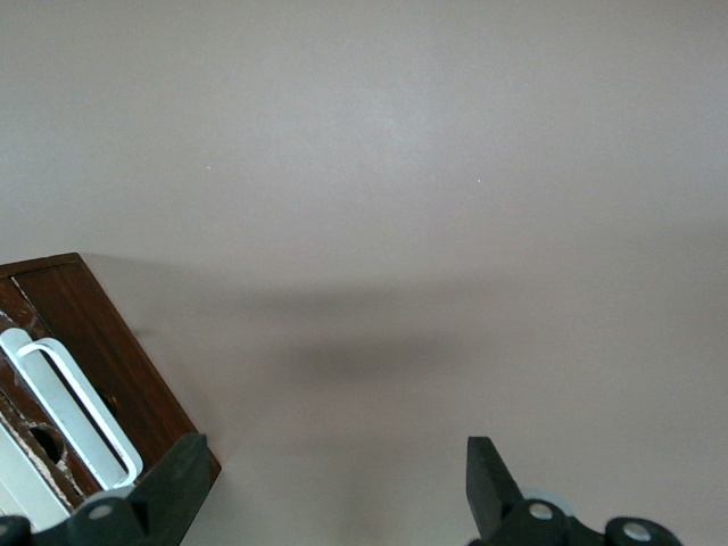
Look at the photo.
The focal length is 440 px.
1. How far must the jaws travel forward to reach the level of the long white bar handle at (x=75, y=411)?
25.6 centimetres
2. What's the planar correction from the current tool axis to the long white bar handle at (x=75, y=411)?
Left by 27.5 centimetres and down by 12.2 centimetres
